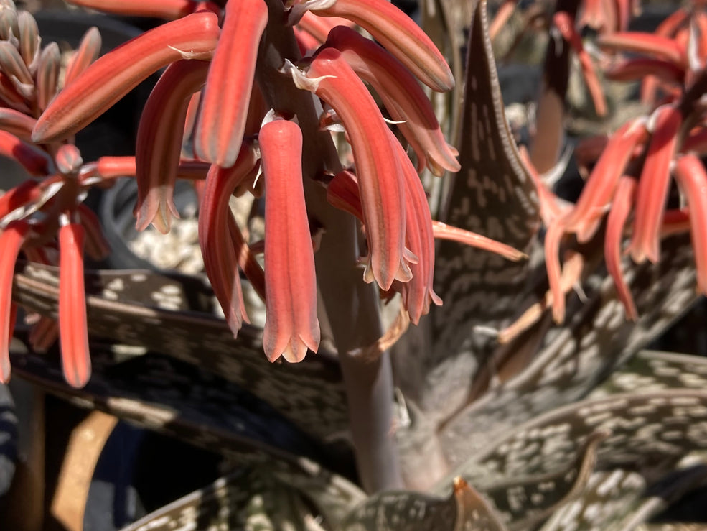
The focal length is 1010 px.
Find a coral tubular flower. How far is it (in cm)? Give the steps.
Position in the image: (287, 247)
Edge pixels: (281, 118), (294, 360)
Size in pixels = sqrt((294 - 281)**2 + (360 - 118)**2) = 242 px
Actual size ~ 3.5 cm
Depth = focal length * actual size / size in pixels = 1010 * 3.5 / 242 = 14.6 cm
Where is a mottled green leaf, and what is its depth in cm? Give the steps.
Position in the image: (197, 340)
Edge pixels: (29, 264), (346, 407)
Size in pixels = sqrt((346 - 29)**2 + (407 - 264)**2) = 348 px
Actual size ~ 7.4 cm
Depth = focal length * actual size / size in pixels = 1010 * 7.4 / 348 = 21.5 cm
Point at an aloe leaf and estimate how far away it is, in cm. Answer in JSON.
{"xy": [481, 213], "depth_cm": 23.2}
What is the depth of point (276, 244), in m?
0.14
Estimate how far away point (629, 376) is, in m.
0.26
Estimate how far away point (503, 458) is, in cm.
23.7
